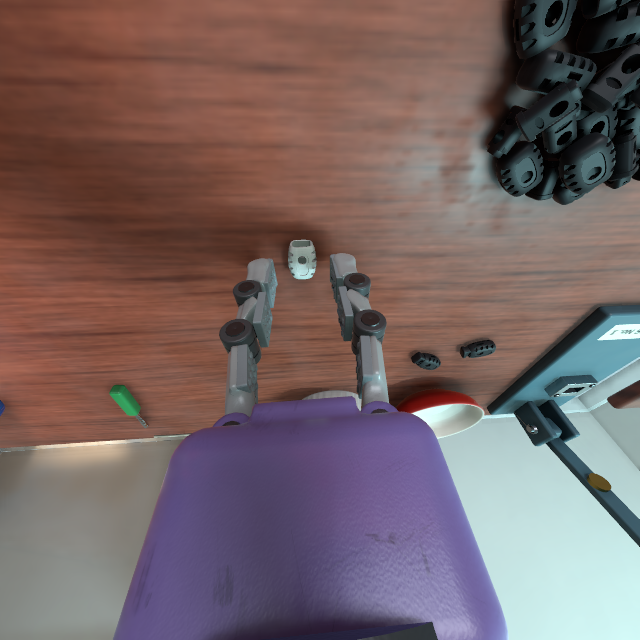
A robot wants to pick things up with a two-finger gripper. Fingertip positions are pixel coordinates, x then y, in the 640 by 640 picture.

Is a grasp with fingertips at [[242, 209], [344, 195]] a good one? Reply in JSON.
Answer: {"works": false, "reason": "misses"}

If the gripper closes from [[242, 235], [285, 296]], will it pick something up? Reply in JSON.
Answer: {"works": false, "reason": "misses"}

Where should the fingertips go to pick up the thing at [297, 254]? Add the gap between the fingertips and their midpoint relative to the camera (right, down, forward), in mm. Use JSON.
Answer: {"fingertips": [[269, 258], [332, 254]], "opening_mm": 38, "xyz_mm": [-11, -38, 147]}

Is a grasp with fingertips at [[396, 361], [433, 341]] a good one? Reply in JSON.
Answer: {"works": false, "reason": "slips"}

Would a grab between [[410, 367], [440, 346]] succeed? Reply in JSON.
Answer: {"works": true}

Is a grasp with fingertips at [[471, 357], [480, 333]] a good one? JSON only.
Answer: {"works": true}

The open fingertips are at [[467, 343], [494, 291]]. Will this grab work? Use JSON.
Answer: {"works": false, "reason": "finger_hits_object"}

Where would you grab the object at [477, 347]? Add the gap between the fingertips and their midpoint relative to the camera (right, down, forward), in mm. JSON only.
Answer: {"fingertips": [[443, 341], [499, 353]], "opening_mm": 70, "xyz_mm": [143, 26, 228]}

